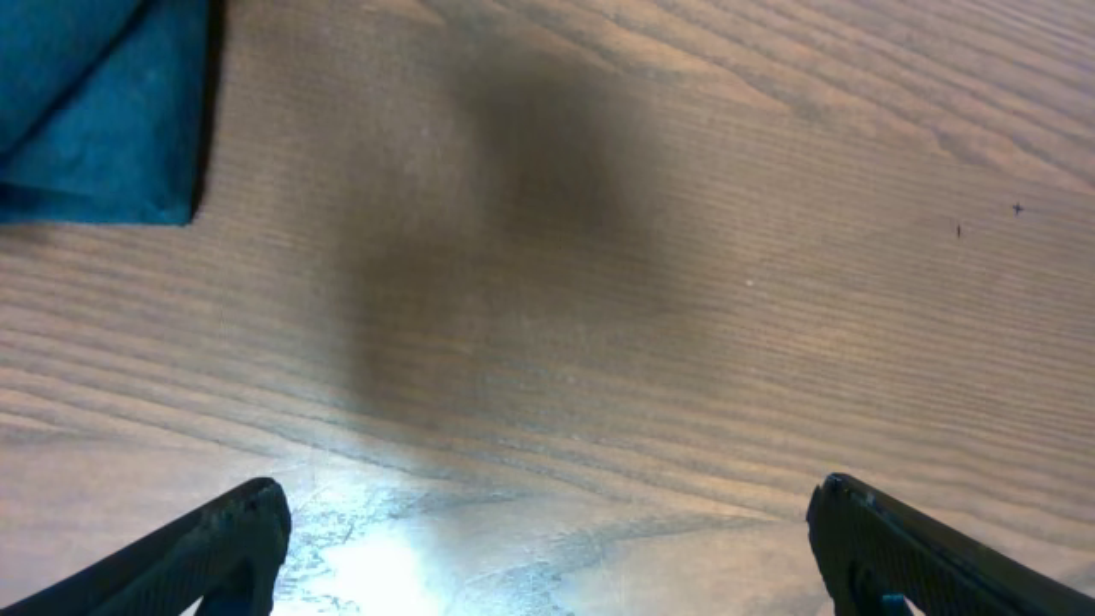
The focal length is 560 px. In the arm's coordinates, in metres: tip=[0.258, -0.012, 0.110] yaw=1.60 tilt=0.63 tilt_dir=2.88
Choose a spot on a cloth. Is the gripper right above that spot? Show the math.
Cloth: at (100, 57)
Going straight down, the gripper lands at: (484, 441)
Gap right in the image ≈ -0.123 m
Gap up in the image ≈ 0.116 m
Image right, in the arm's axes = (cos(yaw), sin(yaw)) = (cos(1.60), sin(1.60)) = (-0.029, 1.000)
Image up, in the arm's axes = (-sin(yaw), cos(yaw)) = (-1.000, -0.029)
Move = gap right × image right + gap up × image up = -0.123 × (-0.029, 1.000) + 0.116 × (-1.000, -0.029) = (-0.112, -0.126) m
Goal = tip + move = (0.258, -0.012) + (-0.112, -0.126) = (0.146, -0.138) m
Length of the move = √((-0.112)² + (-0.126)²) = 0.169 m
Lined up (within 0.02 m)? 0.169 ≥ 0.02, so no
